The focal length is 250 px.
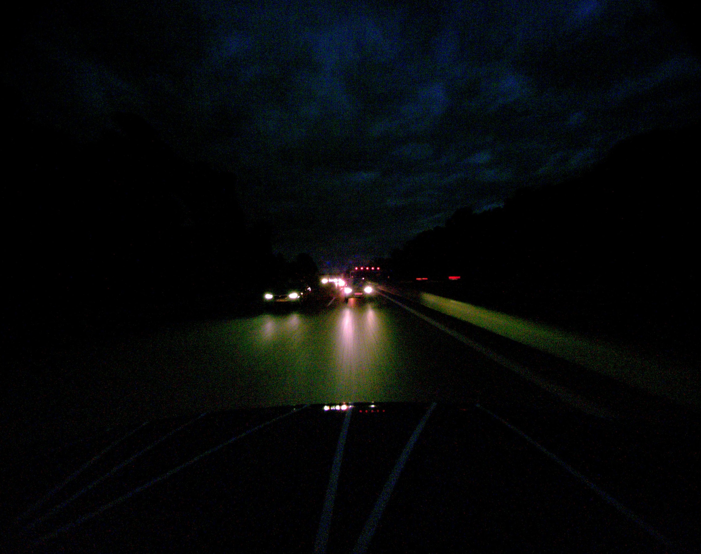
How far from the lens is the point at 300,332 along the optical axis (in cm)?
769

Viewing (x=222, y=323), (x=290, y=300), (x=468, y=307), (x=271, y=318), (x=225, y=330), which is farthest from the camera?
(x=290, y=300)

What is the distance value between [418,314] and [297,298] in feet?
21.0

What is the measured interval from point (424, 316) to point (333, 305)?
609 centimetres

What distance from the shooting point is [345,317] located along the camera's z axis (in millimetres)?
10194

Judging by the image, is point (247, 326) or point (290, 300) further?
point (290, 300)

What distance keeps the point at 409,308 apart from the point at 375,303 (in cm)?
318

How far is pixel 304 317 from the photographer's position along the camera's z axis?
10.5 metres

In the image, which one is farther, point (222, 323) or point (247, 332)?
point (222, 323)

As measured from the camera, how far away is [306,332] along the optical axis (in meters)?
7.61

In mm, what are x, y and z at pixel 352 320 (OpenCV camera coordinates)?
(30, 1558, 9408)

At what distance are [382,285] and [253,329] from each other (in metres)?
22.9

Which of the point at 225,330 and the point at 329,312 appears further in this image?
the point at 329,312

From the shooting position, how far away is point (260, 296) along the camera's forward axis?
23.8m

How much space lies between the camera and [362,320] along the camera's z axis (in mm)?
9450

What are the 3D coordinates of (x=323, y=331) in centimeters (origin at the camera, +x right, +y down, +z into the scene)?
(-88, 161, 770)

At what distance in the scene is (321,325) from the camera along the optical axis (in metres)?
8.71

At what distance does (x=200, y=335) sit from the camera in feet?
24.9

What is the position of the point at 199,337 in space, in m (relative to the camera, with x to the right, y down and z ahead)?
(-4.52, 1.72, 7.32)

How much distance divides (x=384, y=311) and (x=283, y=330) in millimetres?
5218

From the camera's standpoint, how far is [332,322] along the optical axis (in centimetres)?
932

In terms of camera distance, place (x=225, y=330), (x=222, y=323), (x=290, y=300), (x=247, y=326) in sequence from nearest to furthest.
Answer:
(x=225, y=330), (x=247, y=326), (x=222, y=323), (x=290, y=300)

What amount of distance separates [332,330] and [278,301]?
6.21 metres
